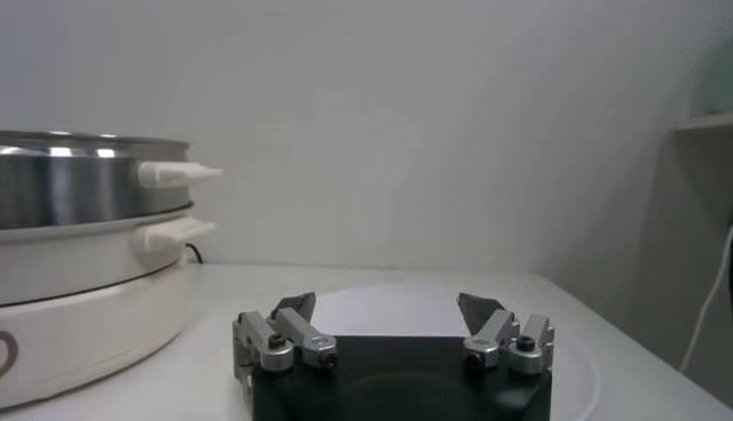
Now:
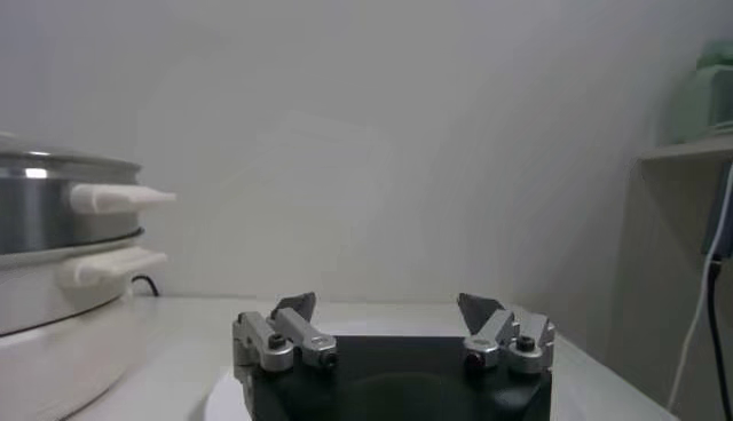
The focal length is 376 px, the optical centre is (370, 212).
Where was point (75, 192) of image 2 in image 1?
[141, 169]
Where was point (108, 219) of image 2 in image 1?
[166, 192]
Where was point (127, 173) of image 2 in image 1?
[179, 151]
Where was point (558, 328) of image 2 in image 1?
[579, 297]
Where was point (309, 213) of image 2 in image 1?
[338, 185]
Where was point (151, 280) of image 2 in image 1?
[196, 248]
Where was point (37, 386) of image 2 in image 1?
[120, 333]
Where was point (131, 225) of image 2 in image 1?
[185, 198]
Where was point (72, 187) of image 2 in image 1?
[139, 164]
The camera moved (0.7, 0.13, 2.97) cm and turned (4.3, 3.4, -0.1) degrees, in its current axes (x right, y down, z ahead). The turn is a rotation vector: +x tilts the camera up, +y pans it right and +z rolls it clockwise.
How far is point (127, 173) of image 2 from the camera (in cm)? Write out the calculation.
Match in image 1: (179, 151)
Lens distortion: small
Corrected for the turn = (179, 151) rotated by (-4.3, -3.4, 0.1) degrees = (152, 178)
Parallax in x = 152 − 127 = 25 px
Pixels from centre = 152 − 370 = -218 px
Depth = (focal length × move right − pixels from centre × move ahead) / parallax = (376 × 0.7 − (-218) × 2.97) / 25 = (263.2 − (-647.46)) / 25 = 910.66 / 25 = 36.4 cm
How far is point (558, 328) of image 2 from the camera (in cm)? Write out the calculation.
Match in image 1: (579, 297)
Lens distortion: small
Corrected for the turn = (579, 297) rotated by (-4.3, -3.4, 0.1) degrees = (554, 324)
Parallax in x = 554 − 558 = -4 px, too small to triangulate
Estimated depth ≈ 71.1 cm
